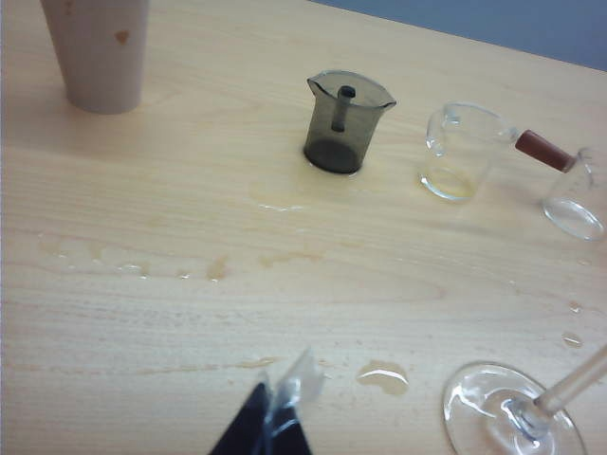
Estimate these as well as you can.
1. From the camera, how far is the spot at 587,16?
Approximately 0.727 m.
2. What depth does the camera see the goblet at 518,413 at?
Approximately 0.221 m.
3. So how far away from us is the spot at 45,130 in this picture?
Approximately 0.297 m.
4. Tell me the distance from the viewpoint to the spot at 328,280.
Approximately 0.258 m.
